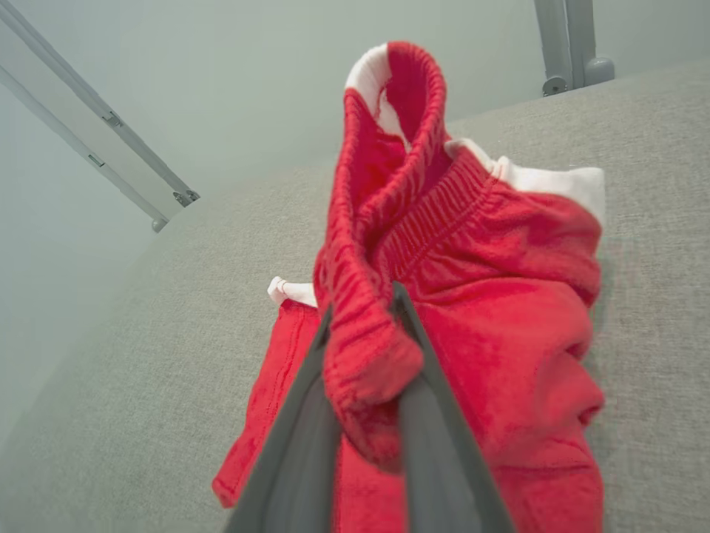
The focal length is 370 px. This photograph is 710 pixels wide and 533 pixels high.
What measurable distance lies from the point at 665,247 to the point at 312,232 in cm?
25.7

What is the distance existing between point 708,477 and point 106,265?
3.599 feet

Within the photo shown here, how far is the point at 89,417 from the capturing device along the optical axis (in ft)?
1.14

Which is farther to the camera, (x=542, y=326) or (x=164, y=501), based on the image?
(x=164, y=501)

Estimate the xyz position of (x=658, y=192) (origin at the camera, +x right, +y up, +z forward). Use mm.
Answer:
(172, 42, 201)

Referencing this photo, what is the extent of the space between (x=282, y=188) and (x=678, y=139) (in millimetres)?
376

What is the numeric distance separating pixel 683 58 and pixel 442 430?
0.71 metres

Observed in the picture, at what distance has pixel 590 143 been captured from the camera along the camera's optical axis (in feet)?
0.83

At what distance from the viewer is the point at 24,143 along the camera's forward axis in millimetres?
785

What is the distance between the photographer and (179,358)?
0.32 metres

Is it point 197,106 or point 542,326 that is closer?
point 542,326

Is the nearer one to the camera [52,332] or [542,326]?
[542,326]

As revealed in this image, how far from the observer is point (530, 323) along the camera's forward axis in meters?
0.12

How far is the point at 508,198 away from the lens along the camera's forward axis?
131mm

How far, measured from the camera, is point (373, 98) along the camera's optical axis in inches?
4.89

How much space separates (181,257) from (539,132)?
1.374ft

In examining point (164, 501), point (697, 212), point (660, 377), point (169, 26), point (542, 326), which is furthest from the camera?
point (169, 26)

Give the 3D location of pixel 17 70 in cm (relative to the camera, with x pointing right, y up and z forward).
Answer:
(-76.1, 44.2, 78.1)

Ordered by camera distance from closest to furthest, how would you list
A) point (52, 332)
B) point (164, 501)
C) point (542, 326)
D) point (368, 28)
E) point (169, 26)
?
point (542, 326) < point (164, 501) < point (368, 28) < point (169, 26) < point (52, 332)

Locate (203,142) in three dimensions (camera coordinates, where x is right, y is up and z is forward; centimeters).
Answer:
(-38.9, 31.6, 92.6)

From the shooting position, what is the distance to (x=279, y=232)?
375 millimetres

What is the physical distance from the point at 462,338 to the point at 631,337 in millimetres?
101

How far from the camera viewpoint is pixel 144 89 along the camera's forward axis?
843 mm
